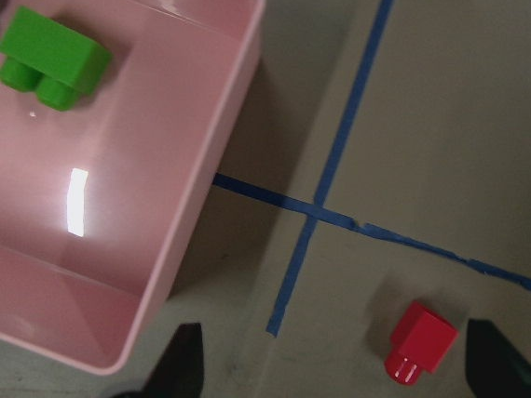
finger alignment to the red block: right: 3 inches, down: 3 inches
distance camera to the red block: 13 inches
